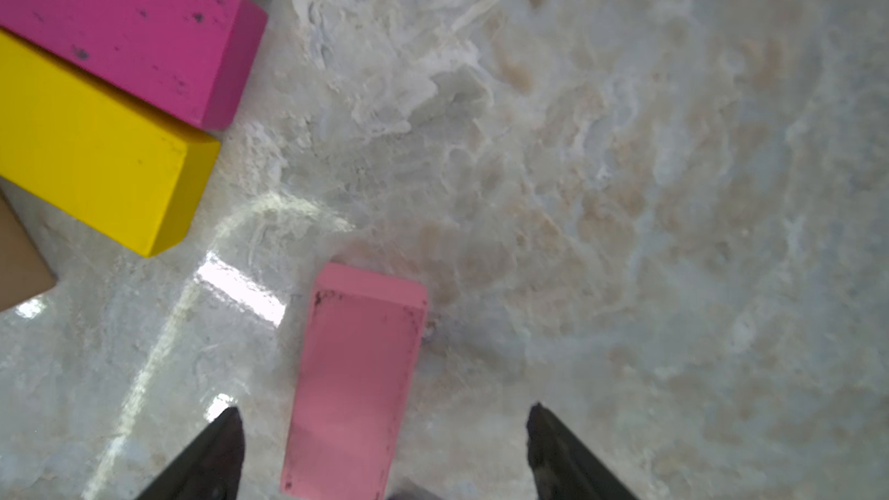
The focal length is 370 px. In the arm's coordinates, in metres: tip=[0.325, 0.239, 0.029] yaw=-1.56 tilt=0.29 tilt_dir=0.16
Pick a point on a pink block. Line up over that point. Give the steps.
Pink block: at (354, 388)
Where the gripper would land: (393, 422)
Offset right in the picture ≈ -0.010 m
Offset up in the picture ≈ 0.009 m
Picture right, in the arm's axes = (cos(yaw), sin(yaw)) = (cos(-1.56), sin(-1.56)) = (0.011, -1.000)
Picture up, in the arm's axes = (-sin(yaw), cos(yaw)) = (1.000, 0.011)
Move = offset right × picture right + offset up × picture up = -0.010 × (0.011, -1.000) + 0.009 × (1.000, 0.011) = (0.009, 0.010) m
Target = tip + move = (0.325, 0.239) + (0.009, 0.010) = (0.334, 0.249) m
Length of the move = √(0.009² + 0.010²) = 0.013 m
Lined up before the move (within 0.02 m)? 0.013 < 0.02, so yes
